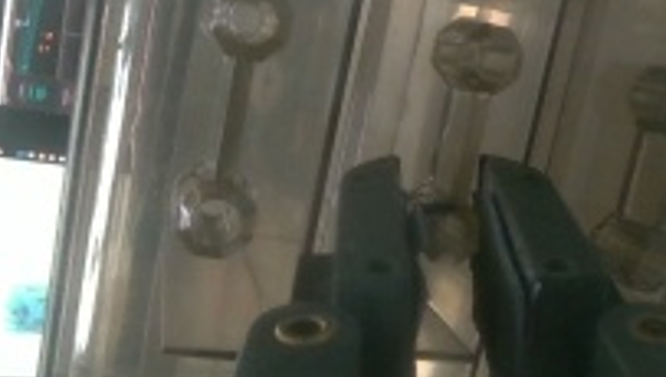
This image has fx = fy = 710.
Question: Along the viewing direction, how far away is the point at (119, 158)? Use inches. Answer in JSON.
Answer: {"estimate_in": 3.3}

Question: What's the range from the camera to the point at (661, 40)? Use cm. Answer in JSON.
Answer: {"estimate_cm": 9.9}

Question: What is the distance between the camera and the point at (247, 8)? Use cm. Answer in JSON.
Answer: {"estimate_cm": 8.4}

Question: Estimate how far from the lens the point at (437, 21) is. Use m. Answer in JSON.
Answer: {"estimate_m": 0.091}

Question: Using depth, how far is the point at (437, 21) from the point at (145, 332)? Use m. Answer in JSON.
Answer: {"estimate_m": 0.054}

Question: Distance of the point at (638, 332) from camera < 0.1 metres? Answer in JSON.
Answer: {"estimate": true}

